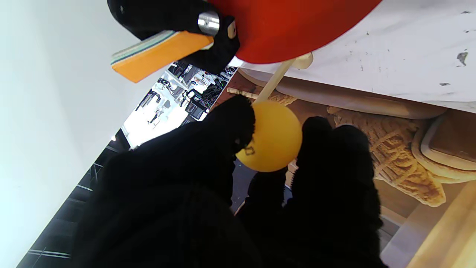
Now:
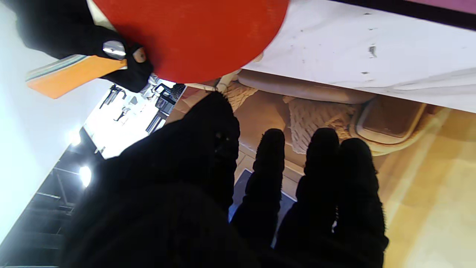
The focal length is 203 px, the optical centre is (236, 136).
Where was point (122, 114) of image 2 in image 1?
[156, 116]
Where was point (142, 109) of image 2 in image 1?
[173, 113]
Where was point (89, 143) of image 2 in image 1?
[124, 142]
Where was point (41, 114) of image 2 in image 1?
[86, 114]
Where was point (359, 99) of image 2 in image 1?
[423, 115]
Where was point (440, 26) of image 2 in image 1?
out of view
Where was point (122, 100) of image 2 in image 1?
[156, 103]
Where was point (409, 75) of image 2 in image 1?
out of view
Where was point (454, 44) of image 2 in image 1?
out of view
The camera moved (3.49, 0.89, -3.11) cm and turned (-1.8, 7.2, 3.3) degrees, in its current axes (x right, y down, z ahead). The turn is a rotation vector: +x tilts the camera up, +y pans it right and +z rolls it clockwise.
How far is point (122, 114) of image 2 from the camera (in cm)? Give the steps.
Match in image 1: (156, 116)
Lens distortion: small
Corrected for the turn = (156, 116) rotated by (1.8, -7.2, -3.3) degrees = (123, 114)
Disparity in x = 123 − 122 = 1 px, too small to triangulate
Depth by eye ≈ 332.5 cm
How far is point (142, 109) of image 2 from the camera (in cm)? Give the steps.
Match in image 1: (173, 113)
Lens distortion: small
Corrected for the turn = (173, 113) rotated by (1.8, -7.2, -3.3) degrees = (142, 110)
Disparity in y = 110 − 109 = 1 px, too small to triangulate
Depth by eye ≈ 334.1 cm
